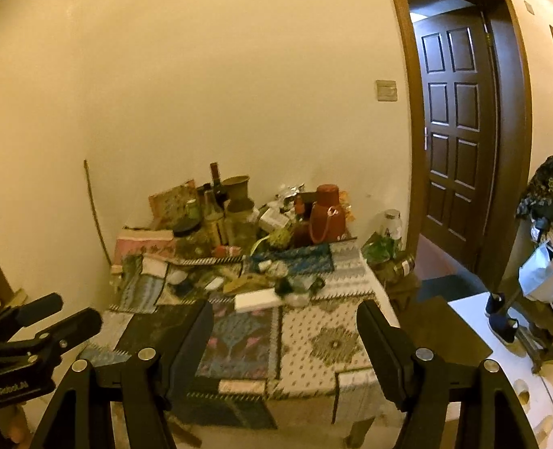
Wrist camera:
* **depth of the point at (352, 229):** 1050 mm
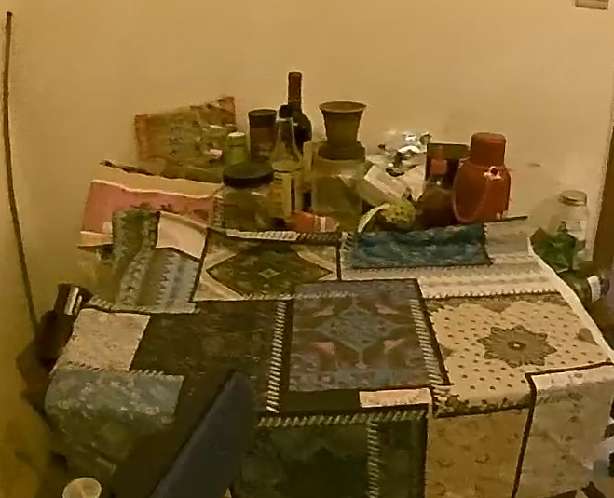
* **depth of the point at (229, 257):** 973 mm
